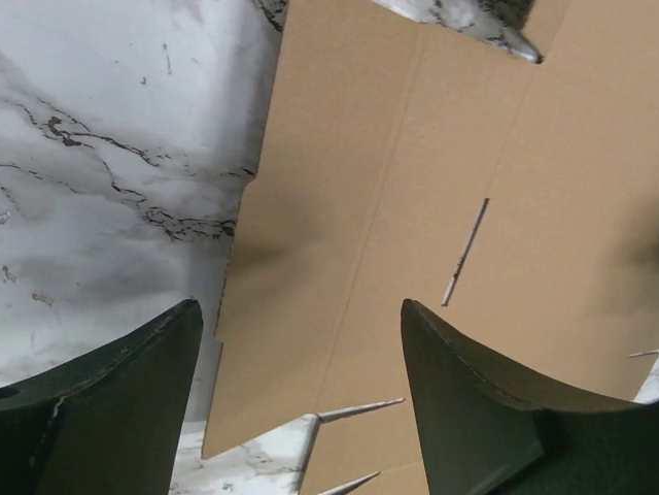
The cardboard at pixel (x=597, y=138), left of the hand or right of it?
right

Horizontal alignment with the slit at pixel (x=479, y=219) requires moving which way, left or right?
right

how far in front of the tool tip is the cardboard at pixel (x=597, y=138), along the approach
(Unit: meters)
0.114

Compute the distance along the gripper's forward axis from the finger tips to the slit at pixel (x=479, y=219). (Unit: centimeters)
7.0

